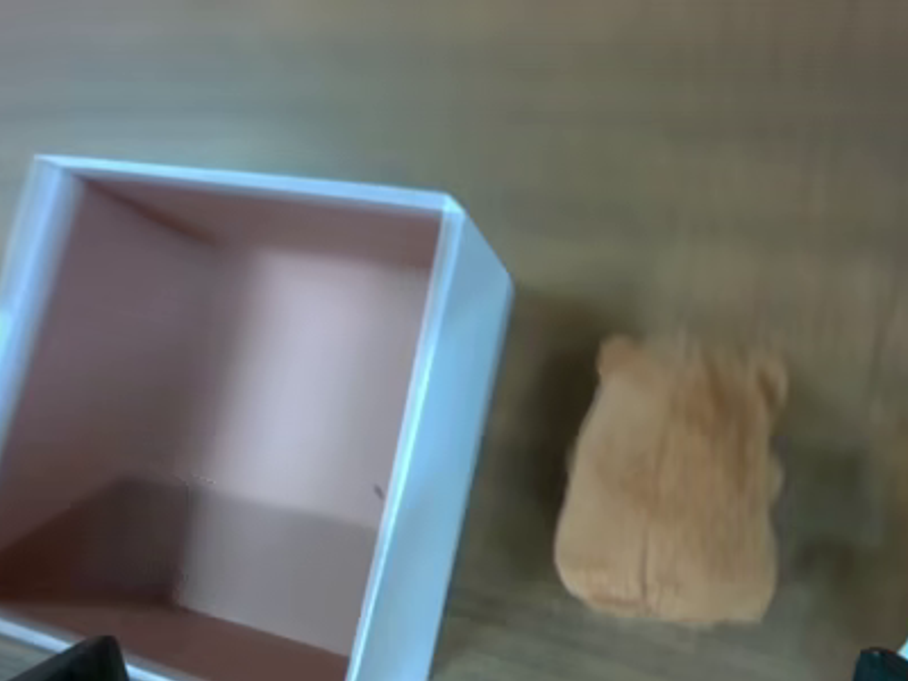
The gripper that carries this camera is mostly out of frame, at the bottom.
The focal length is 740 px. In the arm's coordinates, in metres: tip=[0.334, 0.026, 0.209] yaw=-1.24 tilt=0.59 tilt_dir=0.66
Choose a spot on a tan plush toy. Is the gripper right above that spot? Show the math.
Tan plush toy: pixel (666, 534)
Spot straight below the gripper: (603, 567)
Error right in the picture ≈ 0.021 m
Error up in the picture ≈ 0.012 m
Picture right, in the arm's axes = (cos(yaw), sin(yaw)) = (cos(-1.24), sin(-1.24)) = (0.325, -0.946)
Picture up, in the arm's axes = (-sin(yaw), cos(yaw)) = (0.946, 0.325)
Move = error right × picture right + error up × picture up = 0.021 × (0.325, -0.946) + 0.012 × (0.946, 0.325) = (0.018, -0.016) m
Target = tip + move = (0.334, 0.026) + (0.018, -0.016) = (0.352, 0.010) m
Length of the move = √(0.018² + (-0.016)²) = 0.024 m
Lined up (within 0.02 m)? 0.024 ≥ 0.02, so no
